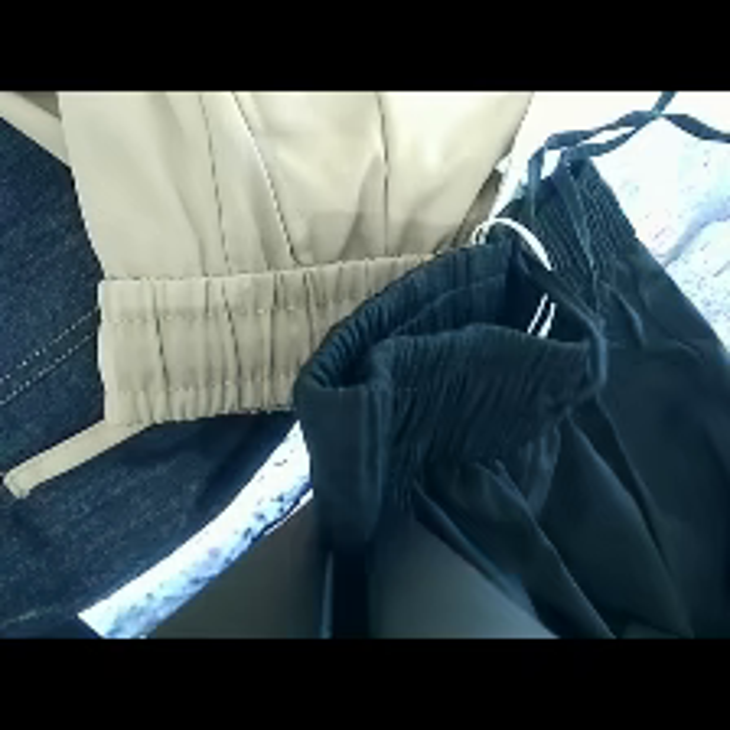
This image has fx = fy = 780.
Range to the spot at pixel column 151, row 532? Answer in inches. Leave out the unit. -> 12.5
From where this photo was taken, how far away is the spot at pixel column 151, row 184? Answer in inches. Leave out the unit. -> 10.7
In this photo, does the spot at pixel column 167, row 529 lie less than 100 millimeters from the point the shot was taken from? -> No
